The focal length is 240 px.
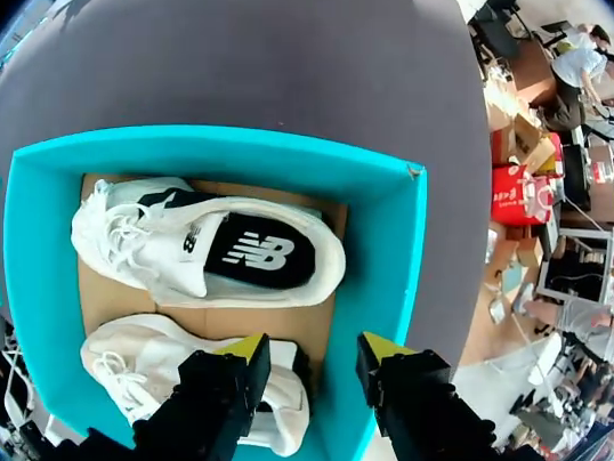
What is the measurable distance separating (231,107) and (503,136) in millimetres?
1570

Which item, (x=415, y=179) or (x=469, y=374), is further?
(x=469, y=374)

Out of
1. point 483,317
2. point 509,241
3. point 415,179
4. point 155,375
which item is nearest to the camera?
point 415,179

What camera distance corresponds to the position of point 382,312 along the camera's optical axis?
5.95 inches

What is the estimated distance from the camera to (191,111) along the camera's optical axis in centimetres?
24.1

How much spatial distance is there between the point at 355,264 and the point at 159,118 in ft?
0.940

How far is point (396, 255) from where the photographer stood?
0.145 metres

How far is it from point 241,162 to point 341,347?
189 mm

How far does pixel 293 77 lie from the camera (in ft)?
0.836

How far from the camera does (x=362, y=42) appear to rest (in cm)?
26.4

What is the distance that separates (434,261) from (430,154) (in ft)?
0.469

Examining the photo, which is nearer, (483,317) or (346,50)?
(346,50)

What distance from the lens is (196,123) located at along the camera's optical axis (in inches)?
9.56

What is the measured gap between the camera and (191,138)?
11.5 centimetres

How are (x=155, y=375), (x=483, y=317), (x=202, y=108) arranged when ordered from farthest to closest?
(x=483, y=317) > (x=202, y=108) > (x=155, y=375)

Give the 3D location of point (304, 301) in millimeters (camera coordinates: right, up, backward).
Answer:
(-2, -43, -143)

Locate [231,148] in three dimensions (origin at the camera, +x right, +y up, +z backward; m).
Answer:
(-0.044, 0.048, -0.130)

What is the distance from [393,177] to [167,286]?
6.59 inches

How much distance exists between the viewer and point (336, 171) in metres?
0.151

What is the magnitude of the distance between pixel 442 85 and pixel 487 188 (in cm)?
17.8

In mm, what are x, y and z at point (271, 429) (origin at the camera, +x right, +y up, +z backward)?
(-32, -163, -147)

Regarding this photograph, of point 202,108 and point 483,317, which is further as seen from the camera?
point 483,317

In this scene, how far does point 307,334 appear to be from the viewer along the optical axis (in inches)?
10.17
